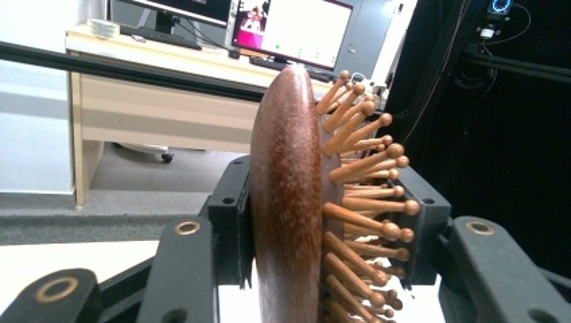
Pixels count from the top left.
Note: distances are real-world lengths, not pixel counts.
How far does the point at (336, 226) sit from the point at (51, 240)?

I'd say 137.9 centimeters.

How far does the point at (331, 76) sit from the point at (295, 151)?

I'd say 165.2 centimeters.

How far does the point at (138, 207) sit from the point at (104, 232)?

I'd say 20.0 centimeters.

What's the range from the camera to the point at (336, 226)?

Depth: 8.4 centimeters.

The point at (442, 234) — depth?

Its depth is about 7.8 centimeters.

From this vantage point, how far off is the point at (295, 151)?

The point at (295, 151) sits about 6.8 centimeters away.

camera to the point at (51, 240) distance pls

Depth: 109.2 centimeters.

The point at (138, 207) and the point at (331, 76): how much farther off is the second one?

Approximately 25.9 centimeters.

